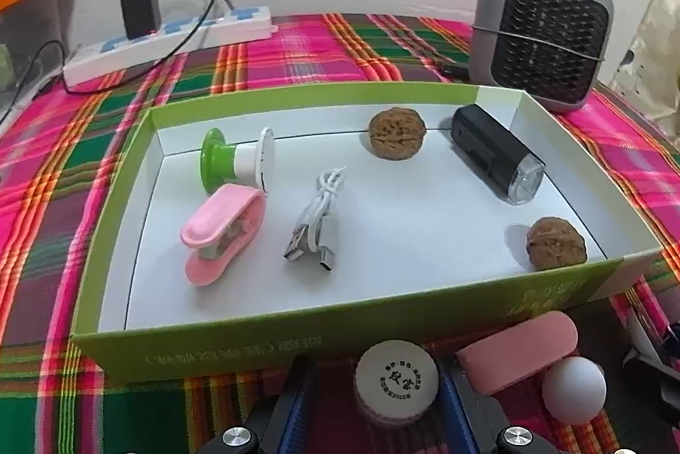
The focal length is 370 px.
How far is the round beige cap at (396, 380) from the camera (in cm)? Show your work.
Real size ≈ 2.8 cm
Endpoints: (396, 340), (396, 427)
Apparent size = 427 - 340 = 87 px
Depth = focal length × real size / apparent size = 370 × 2.8 / 87 = 11.9 cm
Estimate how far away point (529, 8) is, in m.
0.210
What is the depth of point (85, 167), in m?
0.185
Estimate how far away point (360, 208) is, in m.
0.177
